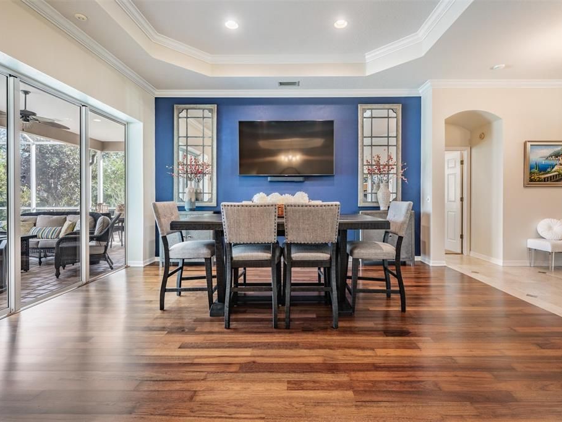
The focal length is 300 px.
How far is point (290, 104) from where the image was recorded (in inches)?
195

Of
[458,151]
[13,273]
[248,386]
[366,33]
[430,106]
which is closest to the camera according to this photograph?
[248,386]

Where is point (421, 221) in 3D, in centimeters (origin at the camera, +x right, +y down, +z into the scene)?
(230, 17, 476)

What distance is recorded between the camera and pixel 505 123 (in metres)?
4.45

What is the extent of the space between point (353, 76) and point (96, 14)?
3121mm

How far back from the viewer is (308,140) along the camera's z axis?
488cm

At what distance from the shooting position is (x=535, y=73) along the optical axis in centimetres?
412

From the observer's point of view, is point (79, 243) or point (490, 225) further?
point (490, 225)

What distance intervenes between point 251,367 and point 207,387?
0.28 metres

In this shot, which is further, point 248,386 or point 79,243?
point 79,243

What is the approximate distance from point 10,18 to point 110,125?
1881 millimetres

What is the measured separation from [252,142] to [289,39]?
1.66 m

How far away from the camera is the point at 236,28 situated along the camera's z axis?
3.51m

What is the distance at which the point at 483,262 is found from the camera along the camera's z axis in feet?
15.8

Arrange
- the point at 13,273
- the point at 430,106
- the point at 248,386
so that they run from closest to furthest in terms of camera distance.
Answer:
1. the point at 248,386
2. the point at 13,273
3. the point at 430,106

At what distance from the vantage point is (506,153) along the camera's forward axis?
14.7 feet

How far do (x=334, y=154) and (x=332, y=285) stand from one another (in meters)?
3.00

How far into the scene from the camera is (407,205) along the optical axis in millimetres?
2883

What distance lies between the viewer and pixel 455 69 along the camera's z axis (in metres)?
4.05

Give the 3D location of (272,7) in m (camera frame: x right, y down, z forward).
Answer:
(-0.08, -2.11, 3.10)

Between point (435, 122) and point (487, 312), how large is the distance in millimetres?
3058

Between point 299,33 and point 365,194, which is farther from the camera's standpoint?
point 365,194

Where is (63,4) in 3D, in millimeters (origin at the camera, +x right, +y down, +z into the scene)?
(-1932, -1842, 2755)
